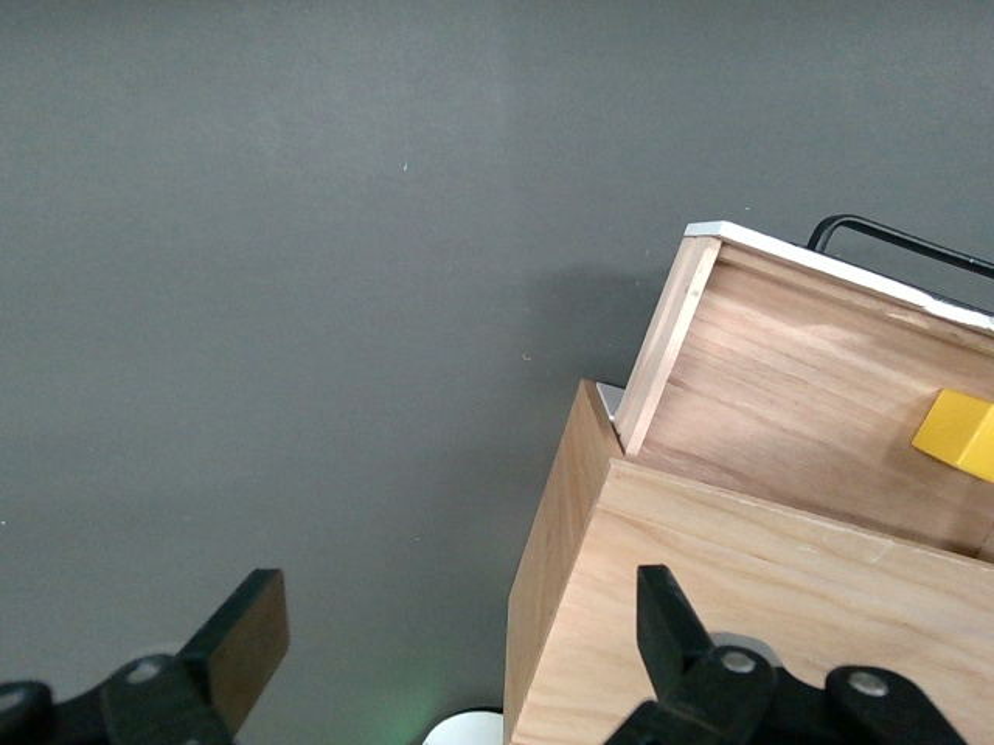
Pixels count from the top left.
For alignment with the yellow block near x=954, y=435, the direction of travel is right.
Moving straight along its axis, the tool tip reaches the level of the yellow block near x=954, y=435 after 25.5 centimeters.
